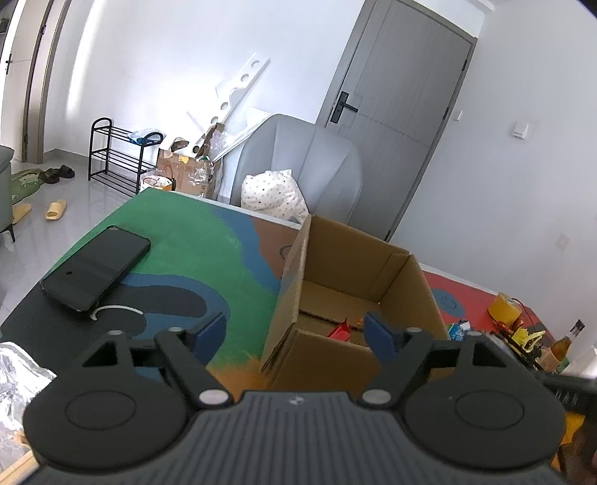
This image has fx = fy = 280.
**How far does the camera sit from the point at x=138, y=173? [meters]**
1.603 meters

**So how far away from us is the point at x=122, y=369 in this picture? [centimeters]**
6.2 centimeters

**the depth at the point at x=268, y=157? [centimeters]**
100.4 centimeters

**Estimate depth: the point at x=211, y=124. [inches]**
64.9 inches

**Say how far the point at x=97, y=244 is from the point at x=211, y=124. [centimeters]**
161.5 centimeters

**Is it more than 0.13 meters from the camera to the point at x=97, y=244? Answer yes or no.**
Yes

